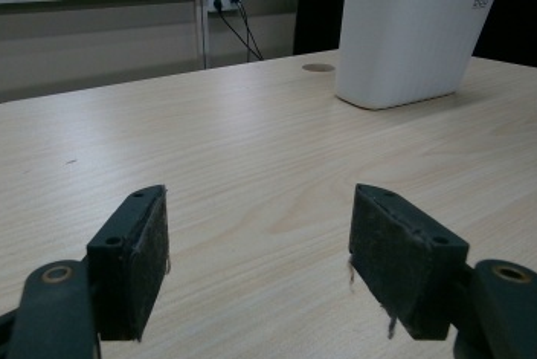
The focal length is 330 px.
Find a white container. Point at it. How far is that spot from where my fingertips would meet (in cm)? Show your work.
Where the fingertips would meet: at (263, 201), depth ≈ 11.2 cm
White container: at (411, 49), depth ≈ 31.2 cm
Forward = object depth - fingertip depth = 31.2 - 11.2 = 20.0 cm
Right of the fingertips ≈ 16.0 cm
Down from the fingertips ≈ -13.3 cm
Straight-line distance = √(forward² + right² + down²) = √(20.0² + 16.0² + (-13.3)²) = 28.9 cm
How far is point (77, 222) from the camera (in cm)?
20.1
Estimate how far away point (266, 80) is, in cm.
44.9
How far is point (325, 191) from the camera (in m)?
0.23
